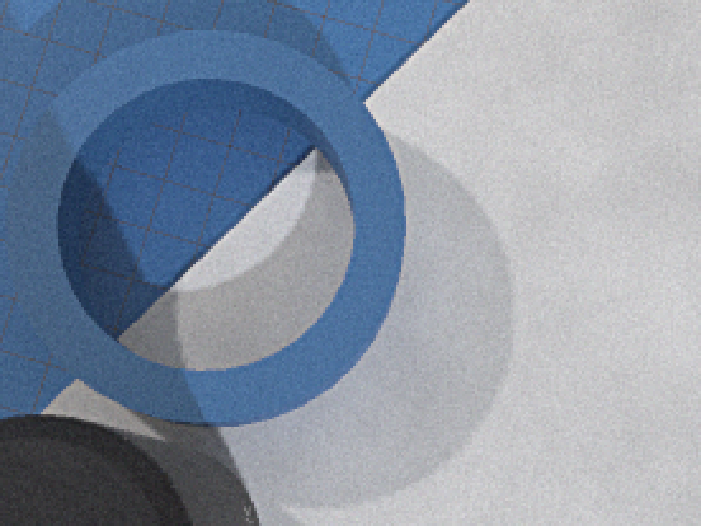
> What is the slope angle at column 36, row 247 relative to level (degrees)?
0 degrees
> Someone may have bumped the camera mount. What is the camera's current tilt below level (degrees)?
79 degrees
